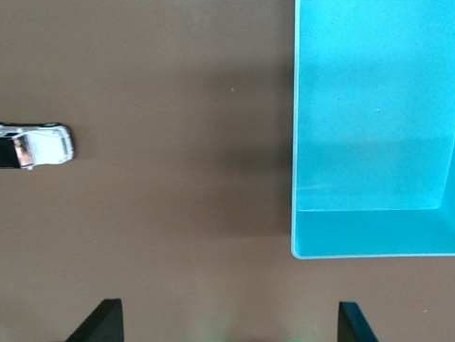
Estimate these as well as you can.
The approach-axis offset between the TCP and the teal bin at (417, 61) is 30.9 centimetres.
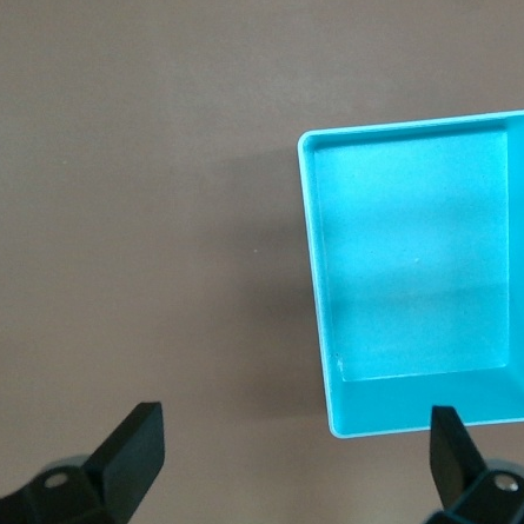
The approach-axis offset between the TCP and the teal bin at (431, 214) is 37.5 centimetres.
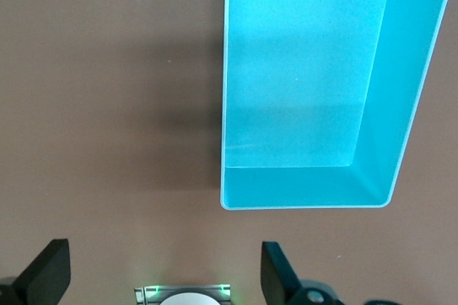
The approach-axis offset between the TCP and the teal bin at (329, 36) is 31.6 centimetres.
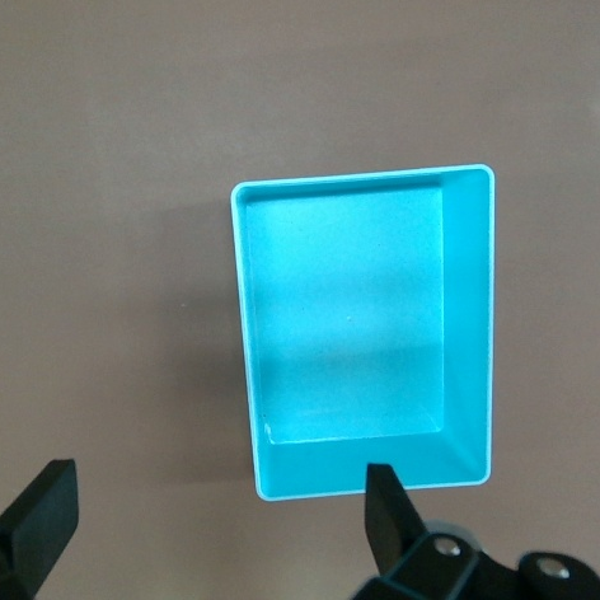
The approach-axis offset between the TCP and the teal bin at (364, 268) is 40.1 centimetres.
